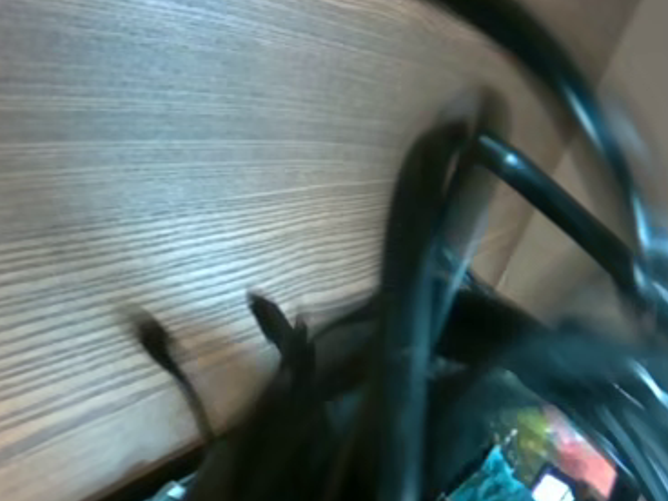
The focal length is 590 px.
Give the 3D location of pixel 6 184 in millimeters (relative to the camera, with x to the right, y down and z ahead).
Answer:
(-137, -28, 236)

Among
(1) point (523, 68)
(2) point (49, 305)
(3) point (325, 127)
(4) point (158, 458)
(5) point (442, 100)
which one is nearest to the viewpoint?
(2) point (49, 305)

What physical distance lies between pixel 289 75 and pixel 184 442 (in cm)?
29.0

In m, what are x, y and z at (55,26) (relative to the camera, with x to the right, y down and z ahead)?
(-0.108, -0.087, 0.221)

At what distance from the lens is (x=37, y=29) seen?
0.710 ft

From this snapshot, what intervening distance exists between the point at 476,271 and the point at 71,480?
2.001 ft

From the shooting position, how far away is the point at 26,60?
0.219 meters

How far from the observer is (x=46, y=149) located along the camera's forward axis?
0.796ft

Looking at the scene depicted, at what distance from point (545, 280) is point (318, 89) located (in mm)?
670

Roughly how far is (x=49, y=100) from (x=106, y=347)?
154 mm

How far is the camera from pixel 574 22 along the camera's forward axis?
0.648m

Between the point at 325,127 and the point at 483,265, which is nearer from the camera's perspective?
the point at 325,127

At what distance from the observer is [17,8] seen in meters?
0.207

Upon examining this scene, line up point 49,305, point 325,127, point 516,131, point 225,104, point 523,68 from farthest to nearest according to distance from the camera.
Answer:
point 516,131 → point 523,68 → point 325,127 → point 225,104 → point 49,305

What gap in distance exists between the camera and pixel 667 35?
782mm

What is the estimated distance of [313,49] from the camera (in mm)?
346

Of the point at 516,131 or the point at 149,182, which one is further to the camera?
the point at 516,131

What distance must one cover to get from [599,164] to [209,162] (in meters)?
0.706

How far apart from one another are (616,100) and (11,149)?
0.801 meters

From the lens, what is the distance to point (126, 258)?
309mm

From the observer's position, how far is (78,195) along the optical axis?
26.7 cm

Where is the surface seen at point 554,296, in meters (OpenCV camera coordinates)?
(0.337, 0.072, 0.932)

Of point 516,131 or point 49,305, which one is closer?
point 49,305
